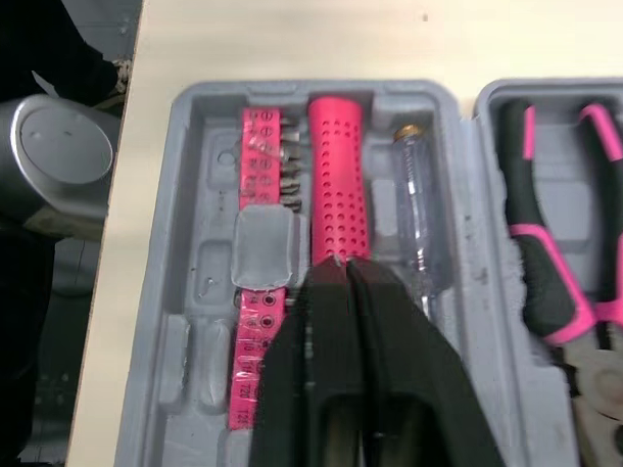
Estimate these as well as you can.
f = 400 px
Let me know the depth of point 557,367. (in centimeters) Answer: 13.0
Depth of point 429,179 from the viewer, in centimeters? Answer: 15.5
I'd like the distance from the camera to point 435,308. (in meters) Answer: 0.137
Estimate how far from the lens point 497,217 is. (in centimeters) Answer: 14.2
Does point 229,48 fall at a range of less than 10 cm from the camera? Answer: no
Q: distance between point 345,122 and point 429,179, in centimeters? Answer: 4.0
